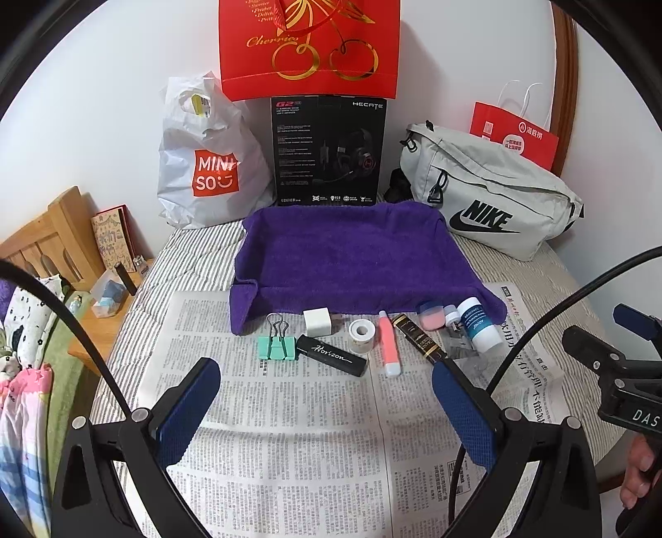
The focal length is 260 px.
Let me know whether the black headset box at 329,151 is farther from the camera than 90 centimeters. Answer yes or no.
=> No.
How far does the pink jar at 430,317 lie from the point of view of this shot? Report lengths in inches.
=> 11.5 inches.
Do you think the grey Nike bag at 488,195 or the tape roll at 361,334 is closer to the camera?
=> The tape roll.
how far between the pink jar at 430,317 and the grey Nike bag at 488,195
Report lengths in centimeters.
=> 27.9 centimeters.
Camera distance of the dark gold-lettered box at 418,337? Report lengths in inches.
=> 11.1 inches.
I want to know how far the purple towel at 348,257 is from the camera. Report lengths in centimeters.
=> 39.2 centimeters.
